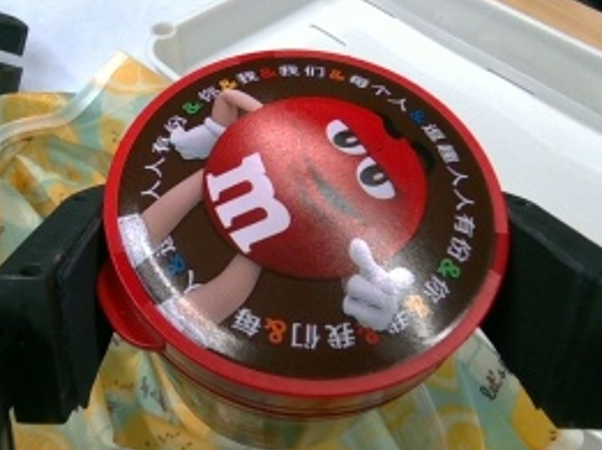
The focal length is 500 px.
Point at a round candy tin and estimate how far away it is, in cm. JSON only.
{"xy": [305, 215], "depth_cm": 8.2}
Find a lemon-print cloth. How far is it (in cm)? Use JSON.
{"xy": [31, 155], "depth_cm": 25.6}
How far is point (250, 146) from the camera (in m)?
0.089
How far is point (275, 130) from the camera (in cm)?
9.1
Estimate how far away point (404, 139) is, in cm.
9.1
